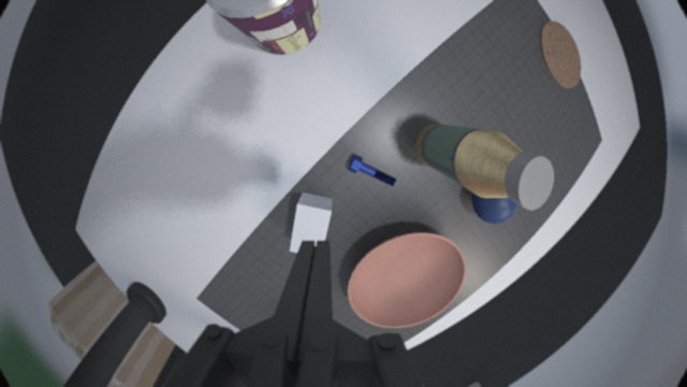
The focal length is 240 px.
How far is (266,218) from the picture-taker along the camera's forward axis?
0.263m

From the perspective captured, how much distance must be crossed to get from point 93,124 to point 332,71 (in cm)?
202.9

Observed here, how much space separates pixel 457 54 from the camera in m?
0.210

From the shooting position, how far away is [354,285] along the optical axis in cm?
26.8

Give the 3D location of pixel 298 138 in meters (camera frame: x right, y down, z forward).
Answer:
(-0.045, -0.056, 0.237)

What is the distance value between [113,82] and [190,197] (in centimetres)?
169.9

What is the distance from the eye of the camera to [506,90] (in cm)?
22.1

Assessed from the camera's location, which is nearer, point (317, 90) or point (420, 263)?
point (317, 90)

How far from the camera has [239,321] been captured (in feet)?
1.044

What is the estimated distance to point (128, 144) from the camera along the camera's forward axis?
0.228 meters

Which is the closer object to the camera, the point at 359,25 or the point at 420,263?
the point at 359,25

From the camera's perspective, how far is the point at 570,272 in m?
1.542

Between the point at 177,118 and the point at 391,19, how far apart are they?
0.261 metres

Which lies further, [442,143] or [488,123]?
[488,123]

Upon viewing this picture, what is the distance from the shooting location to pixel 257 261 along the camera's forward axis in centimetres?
28.1

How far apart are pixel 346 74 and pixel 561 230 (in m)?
0.420

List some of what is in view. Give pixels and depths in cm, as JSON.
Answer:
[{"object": "block", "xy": [310, 219], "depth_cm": 22.6}, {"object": "ball", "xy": [493, 209], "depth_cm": 21.2}, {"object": "coaster", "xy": [560, 54], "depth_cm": 19.6}, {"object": "bowl", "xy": [407, 280], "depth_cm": 29.1}, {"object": "bottle", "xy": [486, 163], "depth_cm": 12.5}, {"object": "bolt", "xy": [370, 171], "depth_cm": 23.6}]

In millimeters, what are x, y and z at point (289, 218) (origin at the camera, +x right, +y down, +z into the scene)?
(-61, 28, 264)
